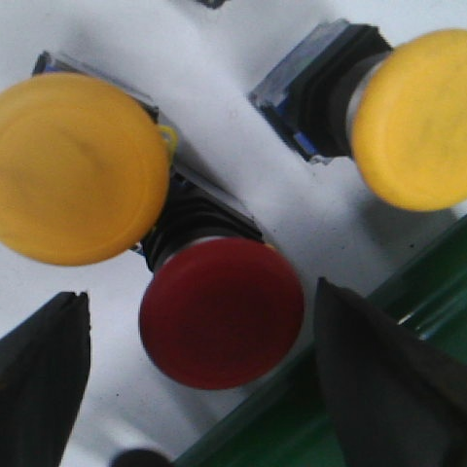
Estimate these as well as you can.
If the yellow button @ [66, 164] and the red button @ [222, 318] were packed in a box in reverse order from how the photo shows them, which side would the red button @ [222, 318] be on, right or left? Left.
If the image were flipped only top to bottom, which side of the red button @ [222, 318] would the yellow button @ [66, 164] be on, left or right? Left.
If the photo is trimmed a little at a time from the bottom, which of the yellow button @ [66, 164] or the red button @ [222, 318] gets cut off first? The red button.
